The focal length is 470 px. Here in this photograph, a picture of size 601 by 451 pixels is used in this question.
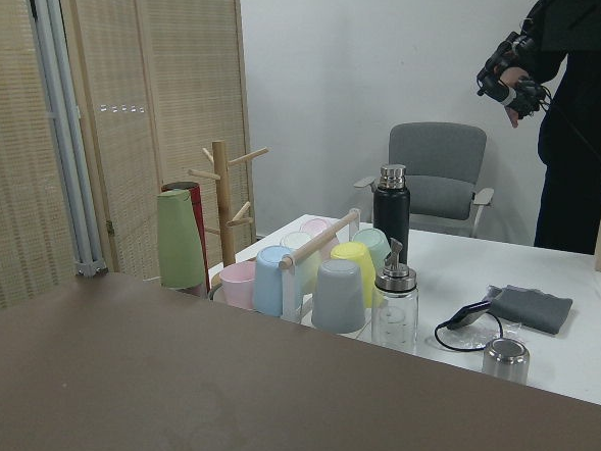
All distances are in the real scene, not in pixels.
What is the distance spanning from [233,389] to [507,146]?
200.6cm

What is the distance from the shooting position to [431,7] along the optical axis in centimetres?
212.1

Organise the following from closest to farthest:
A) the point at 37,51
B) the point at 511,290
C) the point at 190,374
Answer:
1. the point at 190,374
2. the point at 37,51
3. the point at 511,290

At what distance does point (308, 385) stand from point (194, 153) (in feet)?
4.544

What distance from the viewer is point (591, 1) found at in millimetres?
837

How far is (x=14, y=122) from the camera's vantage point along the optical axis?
1.127 m

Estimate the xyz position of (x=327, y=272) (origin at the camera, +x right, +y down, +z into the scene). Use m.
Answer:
(0.035, 0.062, 0.618)

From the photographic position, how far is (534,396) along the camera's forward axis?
46.1 centimetres

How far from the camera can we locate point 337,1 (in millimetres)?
2312

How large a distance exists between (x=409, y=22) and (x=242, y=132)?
97.2 cm

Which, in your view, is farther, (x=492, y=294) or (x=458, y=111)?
(x=458, y=111)

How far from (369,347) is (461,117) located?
6.217ft

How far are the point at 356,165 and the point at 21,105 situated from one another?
1700 millimetres

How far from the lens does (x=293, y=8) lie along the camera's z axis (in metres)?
2.431

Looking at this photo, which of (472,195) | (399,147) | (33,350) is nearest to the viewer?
(33,350)

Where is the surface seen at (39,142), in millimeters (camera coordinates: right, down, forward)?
(-644, -205, 1179)

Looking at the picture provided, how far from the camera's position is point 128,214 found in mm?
1456

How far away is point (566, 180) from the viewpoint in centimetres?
125.4

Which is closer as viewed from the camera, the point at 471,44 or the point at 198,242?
the point at 198,242

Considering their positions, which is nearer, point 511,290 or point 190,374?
point 190,374

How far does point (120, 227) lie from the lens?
4.654 feet

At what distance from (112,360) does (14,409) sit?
10.4 cm

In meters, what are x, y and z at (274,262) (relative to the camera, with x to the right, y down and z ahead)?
(-0.035, 0.051, 0.654)
